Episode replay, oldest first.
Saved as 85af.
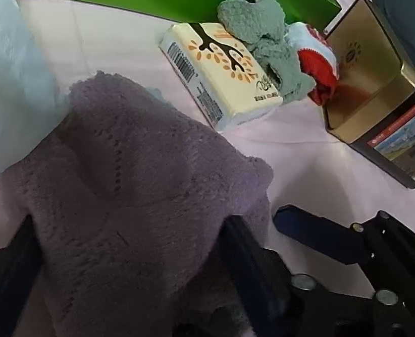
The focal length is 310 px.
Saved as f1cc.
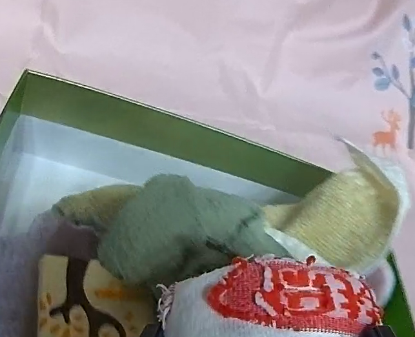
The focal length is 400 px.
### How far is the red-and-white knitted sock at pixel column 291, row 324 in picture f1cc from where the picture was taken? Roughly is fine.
~10 cm

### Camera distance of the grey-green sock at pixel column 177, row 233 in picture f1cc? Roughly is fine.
~15 cm

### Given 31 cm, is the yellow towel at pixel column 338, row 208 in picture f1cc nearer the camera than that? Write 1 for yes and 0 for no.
1

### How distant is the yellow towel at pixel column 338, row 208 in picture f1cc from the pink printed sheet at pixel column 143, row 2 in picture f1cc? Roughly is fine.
~27 cm

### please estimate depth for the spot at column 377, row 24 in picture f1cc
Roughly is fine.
~46 cm

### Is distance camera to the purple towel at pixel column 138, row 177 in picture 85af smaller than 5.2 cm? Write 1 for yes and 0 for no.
0

